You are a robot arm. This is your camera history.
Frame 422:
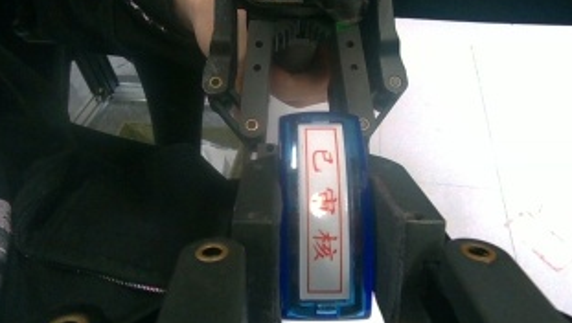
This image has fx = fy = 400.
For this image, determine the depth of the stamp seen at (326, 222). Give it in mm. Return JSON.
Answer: {"estimate_mm": 95}
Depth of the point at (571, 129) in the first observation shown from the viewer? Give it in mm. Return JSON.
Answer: {"estimate_mm": 340}
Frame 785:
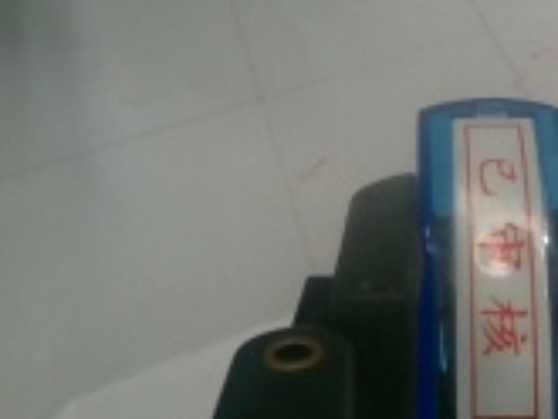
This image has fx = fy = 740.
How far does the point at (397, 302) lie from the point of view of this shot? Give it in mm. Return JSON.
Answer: {"estimate_mm": 74}
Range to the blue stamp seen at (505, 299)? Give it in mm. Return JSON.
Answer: {"estimate_mm": 82}
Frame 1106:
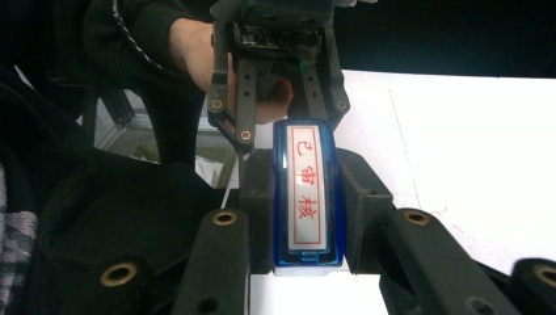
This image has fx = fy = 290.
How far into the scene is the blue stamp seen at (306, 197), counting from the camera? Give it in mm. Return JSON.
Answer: {"estimate_mm": 87}
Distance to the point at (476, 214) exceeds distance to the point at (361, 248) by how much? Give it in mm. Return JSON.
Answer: {"estimate_mm": 199}
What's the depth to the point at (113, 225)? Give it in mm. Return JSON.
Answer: {"estimate_mm": 306}
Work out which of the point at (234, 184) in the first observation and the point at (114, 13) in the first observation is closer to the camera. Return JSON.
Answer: {"estimate": "point at (114, 13) in the first observation"}
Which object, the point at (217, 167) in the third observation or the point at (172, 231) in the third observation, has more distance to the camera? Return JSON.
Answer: {"estimate": "point at (217, 167) in the third observation"}
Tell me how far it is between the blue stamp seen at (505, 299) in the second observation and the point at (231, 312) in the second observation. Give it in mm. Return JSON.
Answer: {"estimate_mm": 162}
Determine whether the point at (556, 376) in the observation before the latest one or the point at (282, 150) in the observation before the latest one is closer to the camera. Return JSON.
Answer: {"estimate": "point at (556, 376) in the observation before the latest one"}
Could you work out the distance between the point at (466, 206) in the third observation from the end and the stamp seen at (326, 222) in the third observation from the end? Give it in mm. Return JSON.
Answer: {"estimate_mm": 237}
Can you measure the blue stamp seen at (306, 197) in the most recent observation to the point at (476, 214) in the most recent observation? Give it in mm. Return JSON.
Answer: {"estimate_mm": 270}
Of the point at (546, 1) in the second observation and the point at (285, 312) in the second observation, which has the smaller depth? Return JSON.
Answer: {"estimate": "point at (285, 312) in the second observation"}
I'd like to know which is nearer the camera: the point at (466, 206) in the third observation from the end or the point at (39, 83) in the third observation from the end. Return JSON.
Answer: {"estimate": "point at (466, 206) in the third observation from the end"}
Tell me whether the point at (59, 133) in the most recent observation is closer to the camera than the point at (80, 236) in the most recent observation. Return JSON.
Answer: {"estimate": false}
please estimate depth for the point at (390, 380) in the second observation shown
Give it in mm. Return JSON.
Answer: {"estimate_mm": 75}
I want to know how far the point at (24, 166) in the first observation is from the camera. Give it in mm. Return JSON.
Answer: {"estimate_mm": 347}
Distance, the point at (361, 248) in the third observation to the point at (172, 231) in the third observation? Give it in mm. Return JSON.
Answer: {"estimate_mm": 273}
